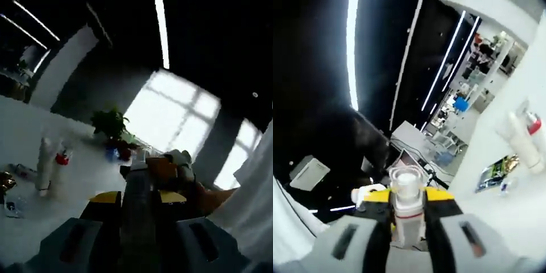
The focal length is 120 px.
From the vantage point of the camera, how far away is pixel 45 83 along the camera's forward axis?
72.18 inches

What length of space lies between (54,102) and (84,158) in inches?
102.14

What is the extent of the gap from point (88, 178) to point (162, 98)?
2.30 metres

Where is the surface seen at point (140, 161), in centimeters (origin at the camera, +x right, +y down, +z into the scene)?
(0.4, 2.9, 13.5)

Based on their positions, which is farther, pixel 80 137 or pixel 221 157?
pixel 221 157

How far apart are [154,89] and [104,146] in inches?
74.96

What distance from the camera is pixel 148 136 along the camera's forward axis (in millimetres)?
2407

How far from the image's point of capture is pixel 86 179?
1.518 ft

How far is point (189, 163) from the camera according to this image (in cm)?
23.6

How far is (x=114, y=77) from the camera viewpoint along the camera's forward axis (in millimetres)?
2679

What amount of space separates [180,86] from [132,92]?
108.3cm

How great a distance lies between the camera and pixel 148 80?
250.3 cm

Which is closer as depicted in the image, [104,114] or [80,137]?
[80,137]

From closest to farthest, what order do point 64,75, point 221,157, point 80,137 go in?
point 80,137
point 221,157
point 64,75

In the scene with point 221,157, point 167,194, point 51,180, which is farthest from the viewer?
point 221,157

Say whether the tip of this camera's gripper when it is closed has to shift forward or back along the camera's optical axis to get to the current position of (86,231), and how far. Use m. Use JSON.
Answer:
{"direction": "back", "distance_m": 0.073}

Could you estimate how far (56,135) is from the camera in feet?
2.17

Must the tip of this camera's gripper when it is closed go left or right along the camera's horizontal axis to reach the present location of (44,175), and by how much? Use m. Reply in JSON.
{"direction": "left", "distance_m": 0.224}

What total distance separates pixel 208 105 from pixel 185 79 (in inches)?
30.56

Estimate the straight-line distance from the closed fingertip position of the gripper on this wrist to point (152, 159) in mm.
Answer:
37

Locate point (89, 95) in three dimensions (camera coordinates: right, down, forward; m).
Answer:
(-1.174, -1.057, 2.785)

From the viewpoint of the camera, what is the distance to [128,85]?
2.58m

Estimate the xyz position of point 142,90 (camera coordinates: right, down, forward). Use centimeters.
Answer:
(14.8, -101.9, 254.9)

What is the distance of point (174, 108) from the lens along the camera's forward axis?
2.33 m

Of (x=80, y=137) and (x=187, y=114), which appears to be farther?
(x=187, y=114)

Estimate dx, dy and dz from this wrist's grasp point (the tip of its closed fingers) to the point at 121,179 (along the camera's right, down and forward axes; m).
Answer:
(-0.083, 0.197, 0.548)

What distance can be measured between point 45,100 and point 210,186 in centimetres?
395.2
